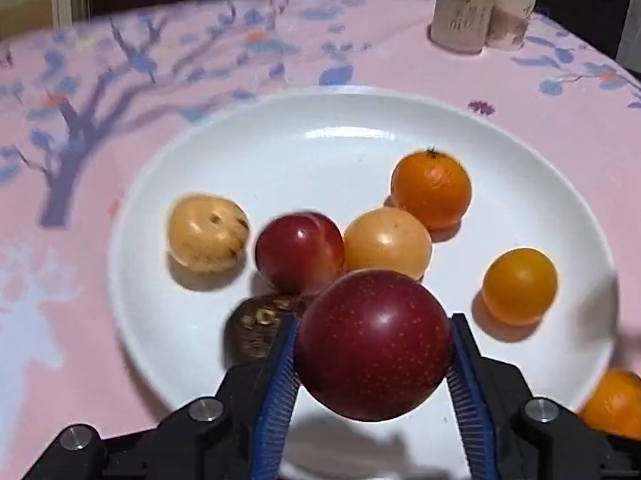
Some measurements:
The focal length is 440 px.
**Question:** Which horizontal direction in the frame leads the dark red plum to the white plate @ 250,147?
**Answer:** Left.

**Question:** The dark red plum stays where it is. Does the small dark fruit @ 257,328 need to be moved left or right to reach it?
**Answer:** Right.

**Question:** Which way, up or down in the image, would the pale speckled fruit @ 207,231 have to slide to end up at the dark red plum?
**Answer:** Down.

**Question:** In the frame, which way do you look from the white plate @ 250,147 to find the dark red plum: down or up?
**Answer:** Down.

**Question:** Given the dark red plum, is the pale speckled fruit @ 207,231 left or right of it in the image?
**Answer:** Left.

**Question:** Would a 2 inches gap between the fingers be wide enough for the dark red plum?
**Answer:** Yes.

**Question:** Would carrying the pale speckled fruit @ 207,231 to the dark red plum move it farther from the camera or closer to the camera?
**Answer:** Closer.

